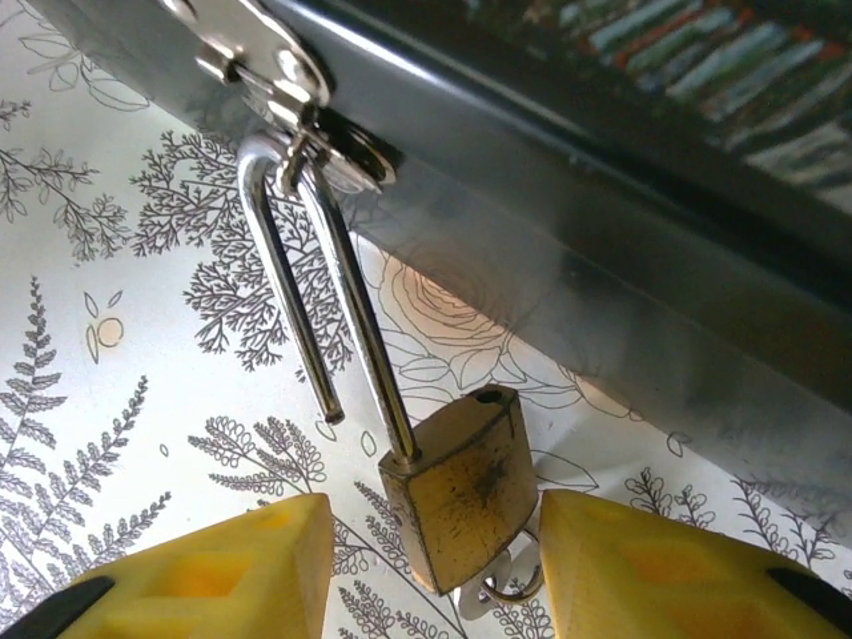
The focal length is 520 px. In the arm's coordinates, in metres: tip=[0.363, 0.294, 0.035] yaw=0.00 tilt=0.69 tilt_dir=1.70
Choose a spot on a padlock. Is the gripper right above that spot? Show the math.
Padlock: pixel (465, 486)
Going straight down, the gripper lands at: (436, 517)
Error right in the picture ~ 0.006 m
Error up in the picture ~ 0.005 m
Picture right, in the arm's axes = (cos(yaw), sin(yaw)) = (cos(0.00), sin(0.00)) = (1.000, 0.000)
Picture up, in the arm's axes = (-sin(yaw), cos(yaw)) = (0.000, 1.000)
Move = error right * picture right + error up * picture up = 0.006 * (1.000, 0.000) + 0.005 * (0.000, 1.000) = (0.006, 0.005) m
Goal = tip + move = (0.363, 0.294) + (0.006, 0.005) = (0.369, 0.299) m
Distance to move = sqrt(0.006**2 + 0.005**2) = 0.008 m
Lined up (within 0.02 m)? 0.008 < 0.02, so yes
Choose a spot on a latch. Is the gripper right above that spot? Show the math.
Latch: pixel (274, 81)
Going straight down, the gripper lands at: (436, 517)
Error right in the picture ~ -0.015 m
Error up in the picture ~ 0.057 m
Picture right, in the arm's axes = (cos(yaw), sin(yaw)) = (cos(0.00), sin(0.00)) = (1.000, 0.000)
Picture up, in the arm's axes = (-sin(yaw), cos(yaw)) = (0.000, 1.000)
Move = error right * picture right + error up * picture up = -0.015 * (1.000, 0.000) + 0.057 * (0.000, 1.000) = (-0.015, 0.057) m
Goal = tip + move = (0.363, 0.294) + (-0.015, 0.057) = (0.348, 0.351) m
Distance to move = sqrt((-0.015)**2 + 0.057**2) = 0.059 m
Lined up (within 0.02 m)? 0.059 >= 0.02, so no
